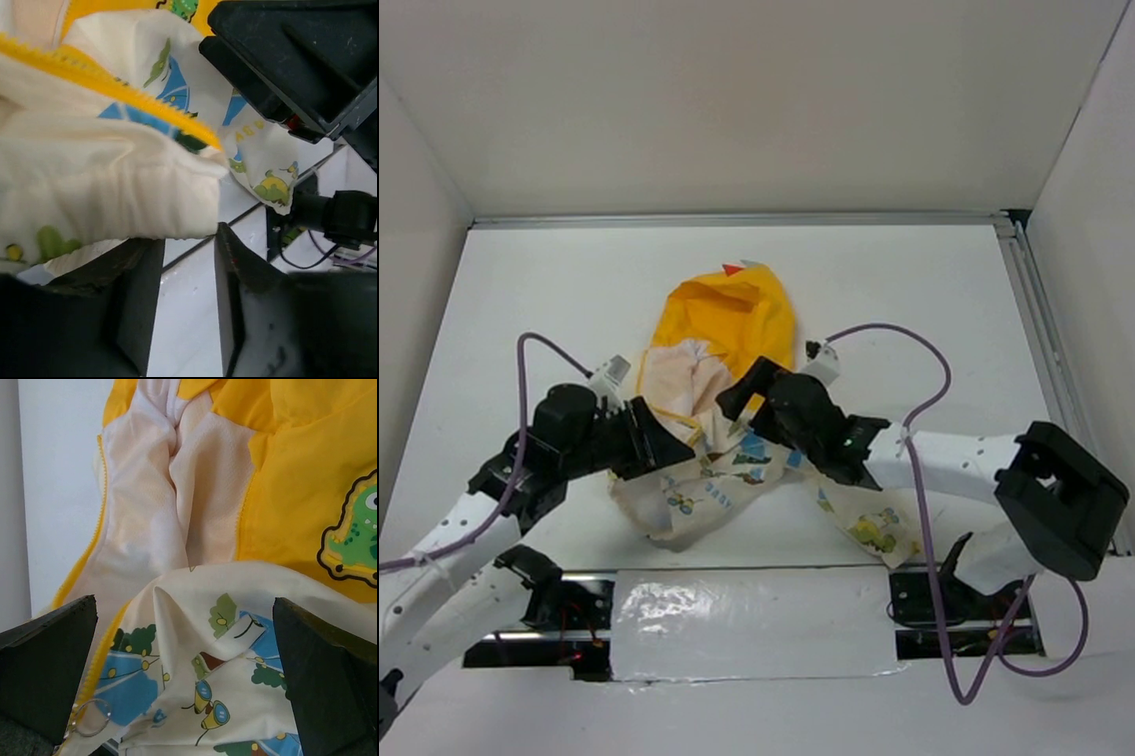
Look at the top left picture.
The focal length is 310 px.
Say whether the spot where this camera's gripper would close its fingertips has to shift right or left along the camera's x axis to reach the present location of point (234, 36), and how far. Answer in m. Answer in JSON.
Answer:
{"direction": "right", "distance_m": 0.022}

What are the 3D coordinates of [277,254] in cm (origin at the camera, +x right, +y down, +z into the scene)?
(15.9, 11.7, 54.3)

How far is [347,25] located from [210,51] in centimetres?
11.1

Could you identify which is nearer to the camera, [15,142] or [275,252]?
[15,142]

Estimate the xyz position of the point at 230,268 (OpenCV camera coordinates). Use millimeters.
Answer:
(12, 23, 87)

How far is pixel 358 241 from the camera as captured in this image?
0.45 m

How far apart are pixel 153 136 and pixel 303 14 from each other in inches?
3.70

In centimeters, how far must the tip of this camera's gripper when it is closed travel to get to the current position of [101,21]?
12.2

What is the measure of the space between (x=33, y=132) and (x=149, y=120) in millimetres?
46

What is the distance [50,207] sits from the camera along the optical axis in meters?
0.12

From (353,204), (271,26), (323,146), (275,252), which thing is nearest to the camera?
(271,26)

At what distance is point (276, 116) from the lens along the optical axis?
0.24 metres

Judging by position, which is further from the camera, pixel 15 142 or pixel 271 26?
pixel 271 26

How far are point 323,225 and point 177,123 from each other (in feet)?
1.41

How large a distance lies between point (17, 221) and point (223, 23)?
125 millimetres

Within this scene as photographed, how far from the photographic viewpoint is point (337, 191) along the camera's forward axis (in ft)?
1.60

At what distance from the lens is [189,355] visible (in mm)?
394

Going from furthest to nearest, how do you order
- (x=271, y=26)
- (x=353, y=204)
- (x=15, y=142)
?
1. (x=353, y=204)
2. (x=271, y=26)
3. (x=15, y=142)

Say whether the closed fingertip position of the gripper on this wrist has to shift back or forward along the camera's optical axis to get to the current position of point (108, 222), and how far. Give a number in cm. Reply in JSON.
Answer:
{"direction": "back", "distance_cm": 2.6}

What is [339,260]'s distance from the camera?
0.79m

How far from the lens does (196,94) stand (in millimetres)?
269

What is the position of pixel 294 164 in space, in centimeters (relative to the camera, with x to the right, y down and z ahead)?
(14.7, -3.3, 42.1)

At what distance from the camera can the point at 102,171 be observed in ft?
0.40

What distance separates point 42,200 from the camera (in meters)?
0.12

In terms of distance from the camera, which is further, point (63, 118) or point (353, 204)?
point (353, 204)

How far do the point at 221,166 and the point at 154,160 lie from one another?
32mm

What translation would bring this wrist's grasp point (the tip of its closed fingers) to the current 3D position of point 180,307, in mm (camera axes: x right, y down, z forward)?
(-9, 122, 211)
